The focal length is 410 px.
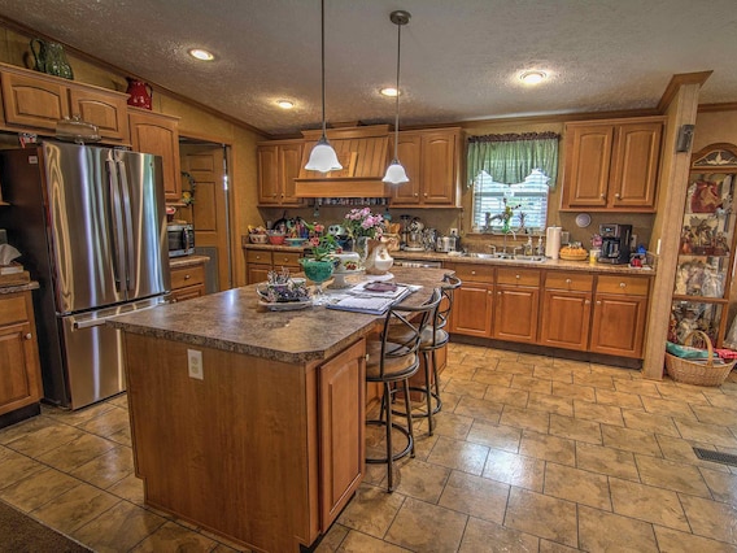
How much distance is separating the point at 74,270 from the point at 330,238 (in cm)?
179

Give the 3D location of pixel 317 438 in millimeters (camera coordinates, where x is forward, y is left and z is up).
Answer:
(1571, 196, -619)

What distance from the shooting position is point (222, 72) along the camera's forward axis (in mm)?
3495

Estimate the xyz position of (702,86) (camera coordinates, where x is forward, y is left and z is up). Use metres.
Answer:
(3.23, -2.65, 1.51)

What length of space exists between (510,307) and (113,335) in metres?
3.42

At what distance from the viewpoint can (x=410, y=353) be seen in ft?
6.94

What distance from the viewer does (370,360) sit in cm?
208

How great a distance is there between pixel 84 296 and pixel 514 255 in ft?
12.8

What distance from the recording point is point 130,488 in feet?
6.87

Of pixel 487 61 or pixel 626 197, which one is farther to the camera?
pixel 626 197

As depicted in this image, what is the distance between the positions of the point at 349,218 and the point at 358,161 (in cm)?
230

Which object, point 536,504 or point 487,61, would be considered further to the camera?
point 487,61

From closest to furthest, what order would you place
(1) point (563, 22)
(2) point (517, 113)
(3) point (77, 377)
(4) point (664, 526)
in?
(4) point (664, 526) < (1) point (563, 22) < (3) point (77, 377) < (2) point (517, 113)

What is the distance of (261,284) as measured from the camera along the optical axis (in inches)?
99.2

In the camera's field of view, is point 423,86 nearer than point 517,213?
Yes

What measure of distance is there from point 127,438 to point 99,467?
296mm

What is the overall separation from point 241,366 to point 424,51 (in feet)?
8.19

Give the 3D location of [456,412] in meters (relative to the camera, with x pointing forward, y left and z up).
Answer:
(2.91, -0.62, -0.96)

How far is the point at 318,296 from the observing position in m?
2.28

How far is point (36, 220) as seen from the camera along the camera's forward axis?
2.66 meters

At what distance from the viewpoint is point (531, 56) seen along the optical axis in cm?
288

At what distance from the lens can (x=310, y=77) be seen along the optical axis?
350cm

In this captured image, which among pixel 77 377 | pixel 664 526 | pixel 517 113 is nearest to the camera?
pixel 664 526
